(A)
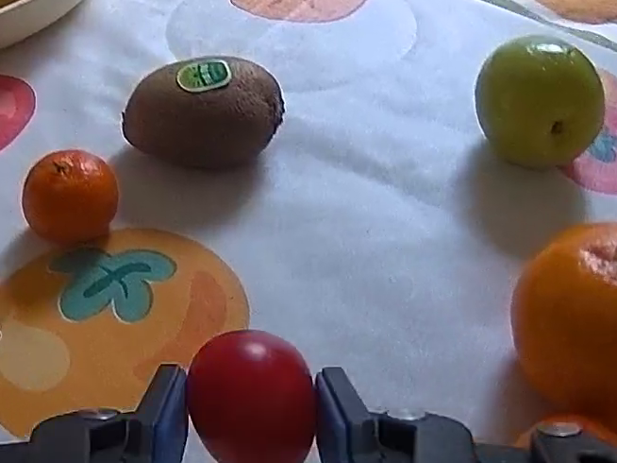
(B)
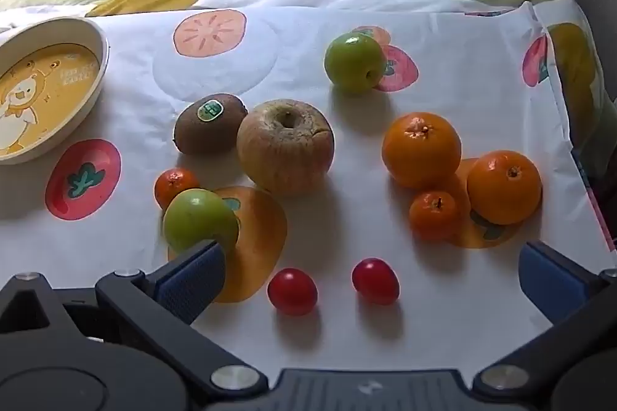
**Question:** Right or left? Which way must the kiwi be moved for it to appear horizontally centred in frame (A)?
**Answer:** right

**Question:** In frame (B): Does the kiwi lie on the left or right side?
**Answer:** left

